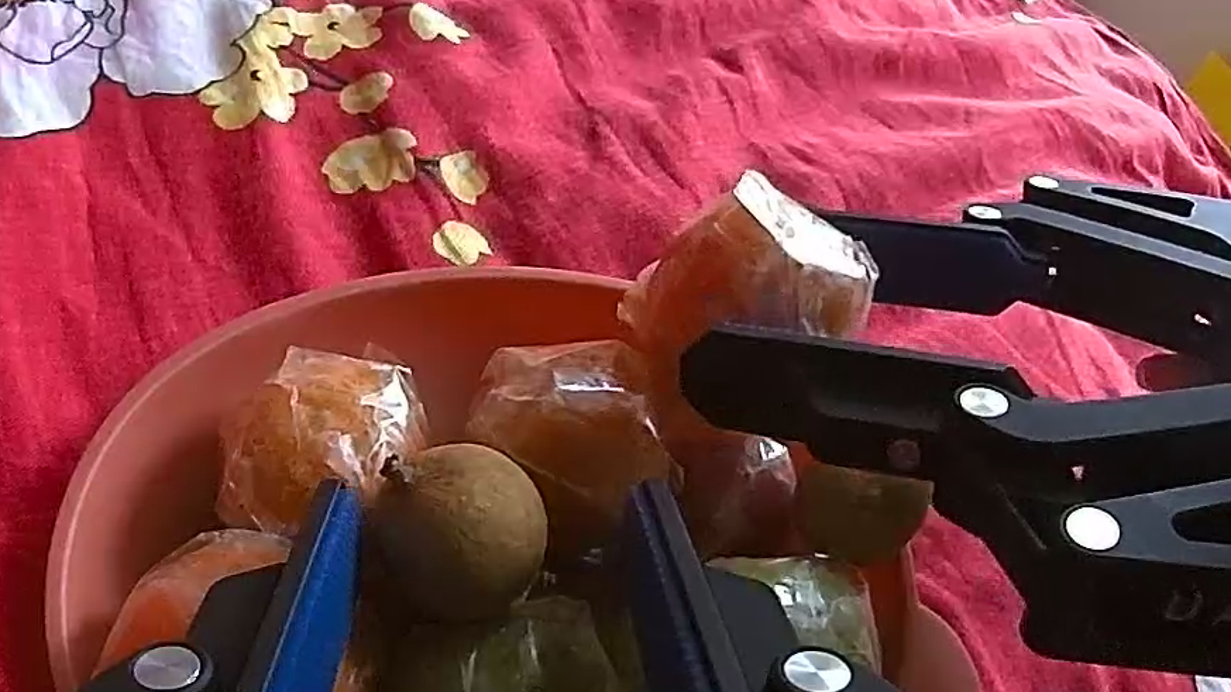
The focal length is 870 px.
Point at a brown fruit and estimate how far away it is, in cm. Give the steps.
Pixel: (460, 529)
Edges: (457, 443), (457, 623)
Span in pixels = 623 - 443 = 180 px
Real span ≈ 2.7 cm
Distance = focal length × real span / span in pixels = 870 × 2.7 / 180 = 13.1 cm
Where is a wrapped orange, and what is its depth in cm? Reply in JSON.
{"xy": [749, 261], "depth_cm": 14.7}
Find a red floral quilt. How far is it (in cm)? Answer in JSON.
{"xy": [65, 247], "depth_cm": 17.3}
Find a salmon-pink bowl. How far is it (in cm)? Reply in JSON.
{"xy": [206, 374], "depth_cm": 15.1}
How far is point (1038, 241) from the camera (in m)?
0.147
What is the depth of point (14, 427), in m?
0.143
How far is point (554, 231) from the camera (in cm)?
21.2
